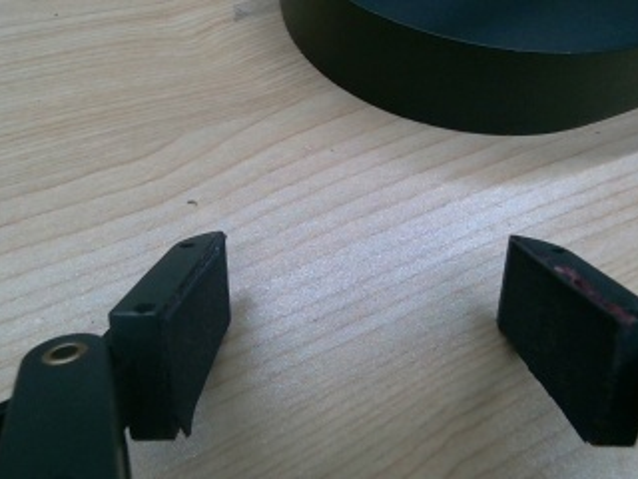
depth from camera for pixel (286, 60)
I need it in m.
0.153 m
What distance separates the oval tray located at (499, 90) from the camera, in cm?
12.1 cm
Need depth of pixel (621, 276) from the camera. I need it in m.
0.113 m
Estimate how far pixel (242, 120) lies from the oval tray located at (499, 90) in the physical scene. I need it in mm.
78 mm
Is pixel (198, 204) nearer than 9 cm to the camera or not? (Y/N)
N
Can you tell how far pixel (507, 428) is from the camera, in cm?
9.4 cm
